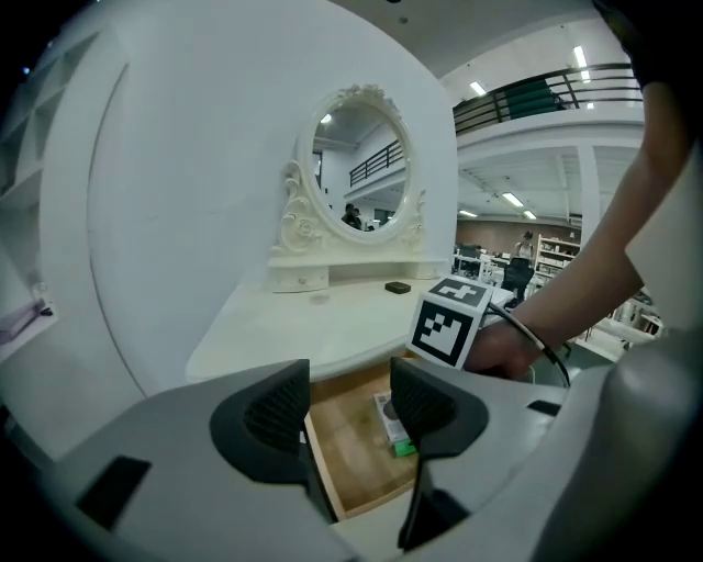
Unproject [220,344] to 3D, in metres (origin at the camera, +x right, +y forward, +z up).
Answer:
(-0.243, 0.250, -0.120)

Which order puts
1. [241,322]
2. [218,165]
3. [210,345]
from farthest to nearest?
[218,165]
[241,322]
[210,345]

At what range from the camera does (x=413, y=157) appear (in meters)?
0.660

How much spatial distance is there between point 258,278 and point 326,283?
27.7 centimetres

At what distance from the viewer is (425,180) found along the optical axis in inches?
29.29

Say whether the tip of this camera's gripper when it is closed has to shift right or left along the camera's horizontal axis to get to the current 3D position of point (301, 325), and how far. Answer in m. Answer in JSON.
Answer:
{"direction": "left", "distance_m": 0.110}

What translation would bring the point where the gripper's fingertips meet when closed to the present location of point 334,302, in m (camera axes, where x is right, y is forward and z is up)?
(-0.052, 0.324, -0.007)

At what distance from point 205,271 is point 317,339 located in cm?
52.3

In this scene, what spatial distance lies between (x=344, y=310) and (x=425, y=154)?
2.963 ft

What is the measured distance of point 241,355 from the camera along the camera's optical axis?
0.232m

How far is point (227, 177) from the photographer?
1.431ft

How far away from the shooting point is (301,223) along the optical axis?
0.545 m

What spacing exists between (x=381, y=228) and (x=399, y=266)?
177 millimetres

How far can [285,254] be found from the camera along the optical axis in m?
0.548

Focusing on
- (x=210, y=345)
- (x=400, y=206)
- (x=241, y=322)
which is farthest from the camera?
(x=400, y=206)

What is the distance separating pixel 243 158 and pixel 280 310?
53.7 centimetres

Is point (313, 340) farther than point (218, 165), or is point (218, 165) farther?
point (218, 165)

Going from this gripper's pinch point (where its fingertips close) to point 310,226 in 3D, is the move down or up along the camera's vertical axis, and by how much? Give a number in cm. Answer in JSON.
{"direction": "up", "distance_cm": 23.9}

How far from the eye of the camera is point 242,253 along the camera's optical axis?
529mm

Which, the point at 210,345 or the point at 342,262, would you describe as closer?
the point at 210,345

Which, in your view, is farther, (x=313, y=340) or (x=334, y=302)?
(x=334, y=302)

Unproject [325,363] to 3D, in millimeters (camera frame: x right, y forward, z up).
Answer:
(-38, 229, -126)

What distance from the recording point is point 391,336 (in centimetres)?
29.3

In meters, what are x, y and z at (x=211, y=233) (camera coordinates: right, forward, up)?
(-0.484, 0.464, 0.161)

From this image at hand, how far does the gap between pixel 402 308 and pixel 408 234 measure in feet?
1.537

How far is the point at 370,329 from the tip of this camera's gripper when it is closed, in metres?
0.211

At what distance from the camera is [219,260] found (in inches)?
19.60
